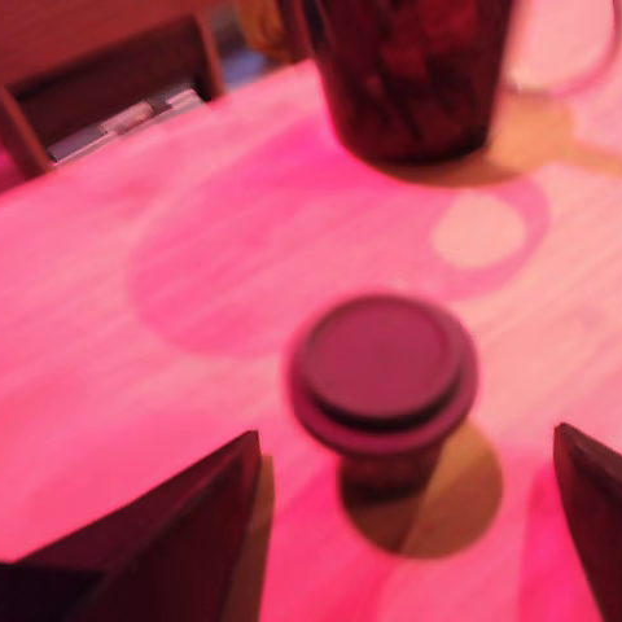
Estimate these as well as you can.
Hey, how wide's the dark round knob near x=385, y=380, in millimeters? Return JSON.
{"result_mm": 32}

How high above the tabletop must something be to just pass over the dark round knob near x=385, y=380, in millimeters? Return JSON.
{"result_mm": 44}

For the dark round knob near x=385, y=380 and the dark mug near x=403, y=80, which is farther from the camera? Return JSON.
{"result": "dark mug"}

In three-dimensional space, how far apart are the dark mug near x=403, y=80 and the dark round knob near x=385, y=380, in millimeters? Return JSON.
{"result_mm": 115}

